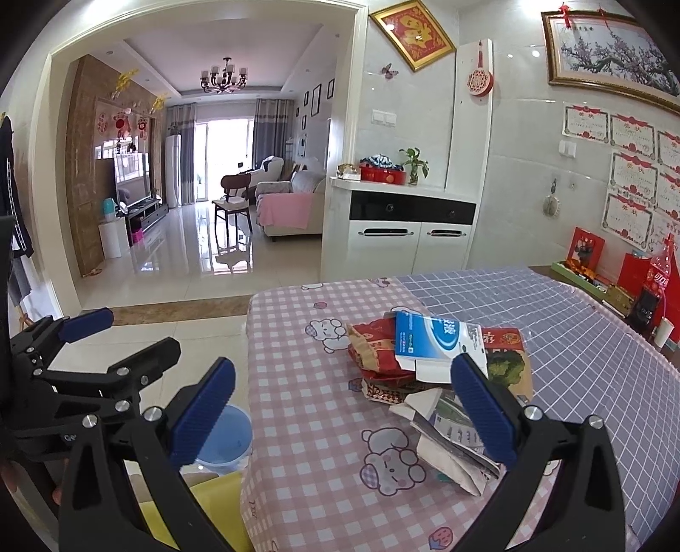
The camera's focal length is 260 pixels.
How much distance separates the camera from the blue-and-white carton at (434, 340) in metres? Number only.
0.30
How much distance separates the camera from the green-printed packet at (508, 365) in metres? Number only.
0.27
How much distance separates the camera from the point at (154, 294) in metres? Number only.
1.67
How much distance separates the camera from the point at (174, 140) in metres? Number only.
3.96
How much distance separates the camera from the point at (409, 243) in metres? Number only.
1.40
